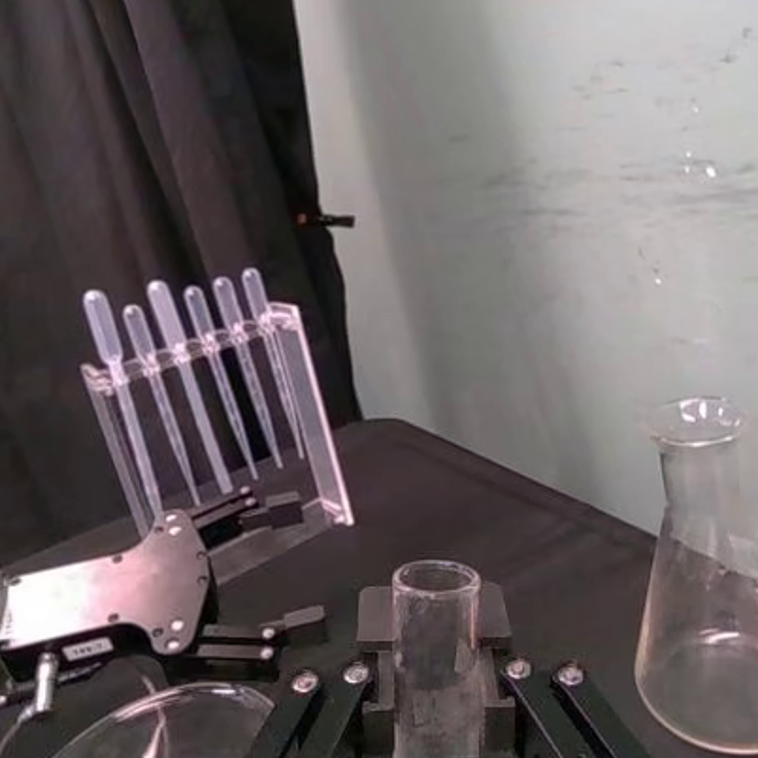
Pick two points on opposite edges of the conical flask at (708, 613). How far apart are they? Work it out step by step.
Actual size: about 15.6 cm
Edge pixels: (648, 422), (753, 753)
Apparent size = sqrt((753 - 648)^2 + (753 - 422)^2) = 347 px
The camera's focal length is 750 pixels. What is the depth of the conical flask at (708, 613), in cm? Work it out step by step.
Depth = focal length * actual size / apparent size = 750 * 15.6 / 347 = 33.7 cm
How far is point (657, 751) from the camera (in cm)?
35.0
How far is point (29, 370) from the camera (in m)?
1.127
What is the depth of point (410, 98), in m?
1.109
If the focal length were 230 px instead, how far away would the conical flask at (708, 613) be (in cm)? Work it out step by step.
Depth = focal length * actual size / apparent size = 230 * 15.6 / 347 = 10.3 cm
